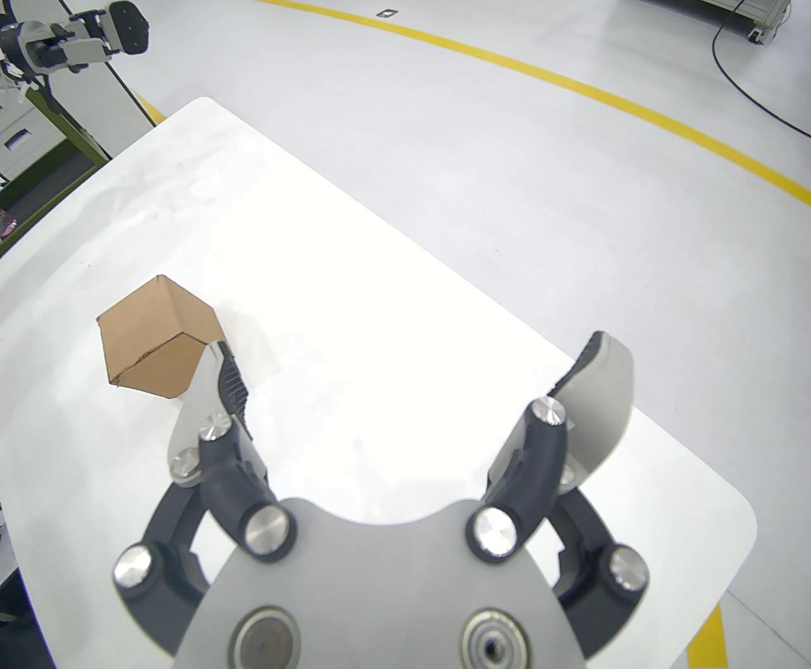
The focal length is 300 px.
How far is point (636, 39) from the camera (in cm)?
156.9
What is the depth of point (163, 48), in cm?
175.5
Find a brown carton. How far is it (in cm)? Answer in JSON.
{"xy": [156, 333], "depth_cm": 27.0}
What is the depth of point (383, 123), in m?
1.429
